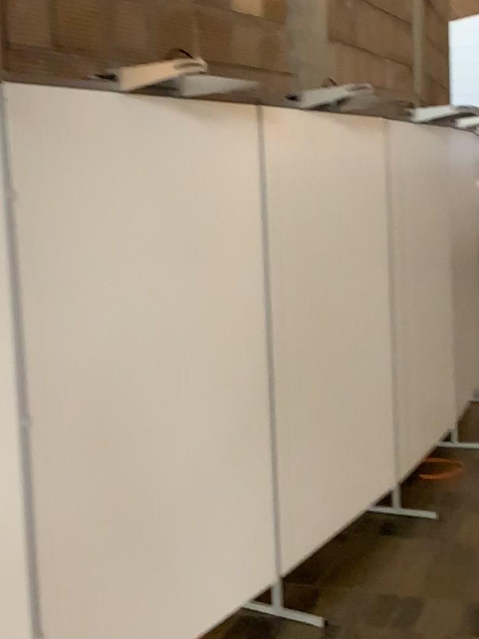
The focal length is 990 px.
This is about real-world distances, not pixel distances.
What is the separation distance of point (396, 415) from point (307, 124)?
169 centimetres

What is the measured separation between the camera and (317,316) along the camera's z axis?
4130 millimetres

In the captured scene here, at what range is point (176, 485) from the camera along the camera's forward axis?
331 cm

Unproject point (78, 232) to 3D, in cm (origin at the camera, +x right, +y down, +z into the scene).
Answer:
(-46, -25, 286)

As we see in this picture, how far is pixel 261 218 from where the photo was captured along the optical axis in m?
3.69

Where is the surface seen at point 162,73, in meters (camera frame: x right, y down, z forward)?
(-0.24, -0.76, 3.05)

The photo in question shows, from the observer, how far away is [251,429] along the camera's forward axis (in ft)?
12.1

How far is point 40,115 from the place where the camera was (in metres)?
2.73

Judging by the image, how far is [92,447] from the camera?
2.96m

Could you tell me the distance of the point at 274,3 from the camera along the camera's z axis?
4187 millimetres

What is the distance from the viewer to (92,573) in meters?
2.98

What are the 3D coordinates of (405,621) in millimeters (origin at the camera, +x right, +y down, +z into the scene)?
(617, 1114, 3709)

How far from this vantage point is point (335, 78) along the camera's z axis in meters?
4.71
